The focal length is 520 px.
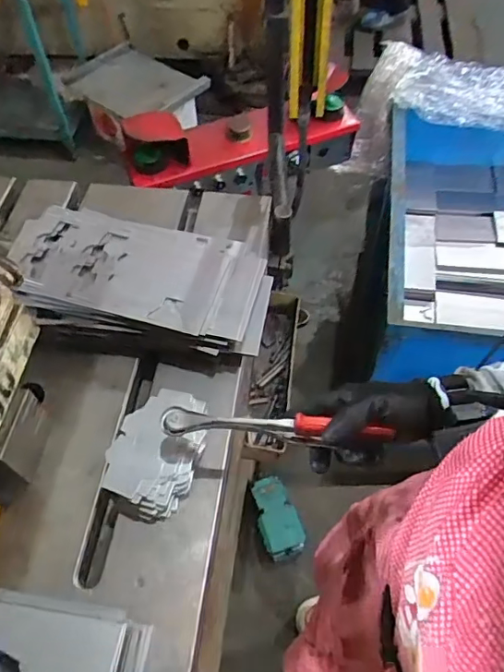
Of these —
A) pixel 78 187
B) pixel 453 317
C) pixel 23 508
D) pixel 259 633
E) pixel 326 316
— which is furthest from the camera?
pixel 326 316

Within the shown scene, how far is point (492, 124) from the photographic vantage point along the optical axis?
5.052 feet

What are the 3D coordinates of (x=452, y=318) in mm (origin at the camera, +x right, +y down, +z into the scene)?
(571, -51, 1491)

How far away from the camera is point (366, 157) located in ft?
5.041

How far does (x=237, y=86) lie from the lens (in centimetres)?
268.9

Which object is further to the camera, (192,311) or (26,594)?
(192,311)

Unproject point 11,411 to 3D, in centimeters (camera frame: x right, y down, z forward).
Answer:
(-24.1, 7.6, 52.6)

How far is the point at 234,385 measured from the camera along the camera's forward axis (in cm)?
66.2

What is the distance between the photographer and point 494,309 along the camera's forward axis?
1.480 meters

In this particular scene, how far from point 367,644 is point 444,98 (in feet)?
4.842

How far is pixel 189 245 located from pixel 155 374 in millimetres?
171

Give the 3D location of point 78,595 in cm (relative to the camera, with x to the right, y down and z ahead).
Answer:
(-16.3, 24.4, 49.2)

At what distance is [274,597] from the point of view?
1.282 meters

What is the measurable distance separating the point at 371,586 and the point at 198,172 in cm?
100.1

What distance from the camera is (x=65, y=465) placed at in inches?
21.62

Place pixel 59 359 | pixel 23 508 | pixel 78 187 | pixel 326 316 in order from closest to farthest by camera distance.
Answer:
1. pixel 23 508
2. pixel 59 359
3. pixel 78 187
4. pixel 326 316

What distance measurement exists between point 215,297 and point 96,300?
0.141m

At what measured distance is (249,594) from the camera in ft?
4.201

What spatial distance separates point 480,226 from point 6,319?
1455 mm

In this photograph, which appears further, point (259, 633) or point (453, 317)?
point (453, 317)

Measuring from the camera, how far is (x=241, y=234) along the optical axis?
77.2 centimetres

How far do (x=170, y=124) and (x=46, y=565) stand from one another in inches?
37.76

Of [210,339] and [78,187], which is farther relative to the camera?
[78,187]
